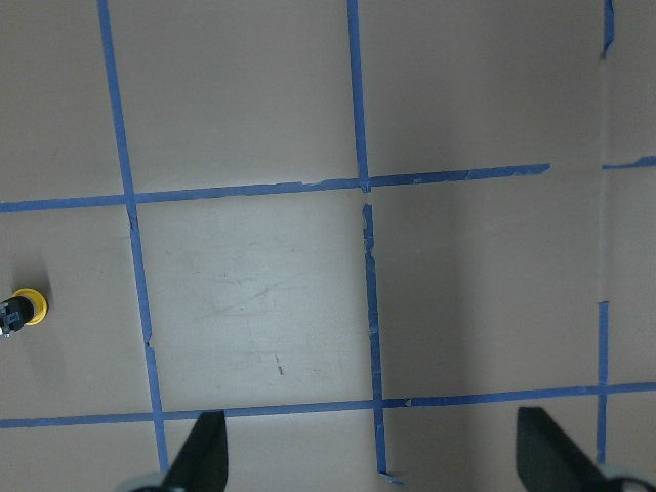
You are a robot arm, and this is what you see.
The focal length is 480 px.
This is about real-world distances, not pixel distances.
Prompt: What's the straight distance from the point at [421, 125] over to the point at [548, 72]?
Response: ~132 millimeters

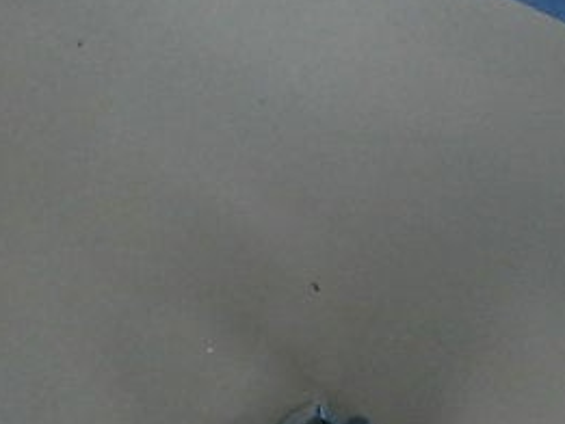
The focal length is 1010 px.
Prompt: What's the straight distance from the point at [152, 416] over to the point at [1, 280]?
Response: ~43 millimeters

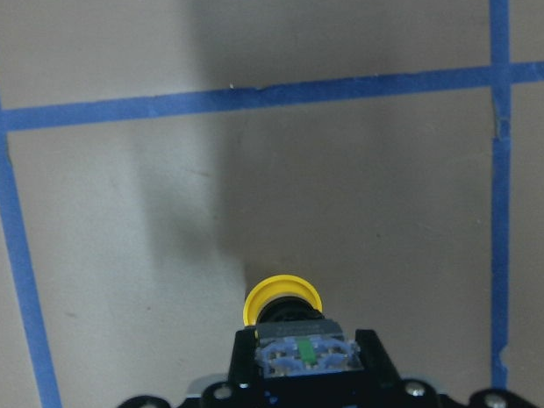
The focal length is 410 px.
Prompt: What's the straight distance from the point at [538, 202] over to the point at [447, 35]?
Response: ~101 millimeters

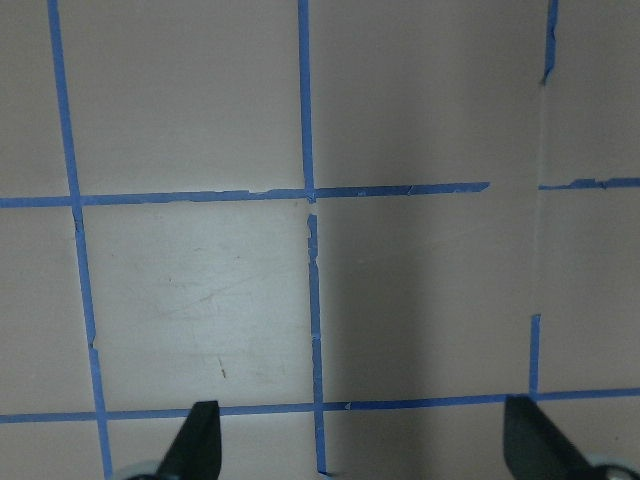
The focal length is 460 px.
Prompt: What's the straight distance from the point at [12, 355] over to the point at [408, 292]?
Response: ~436 millimeters

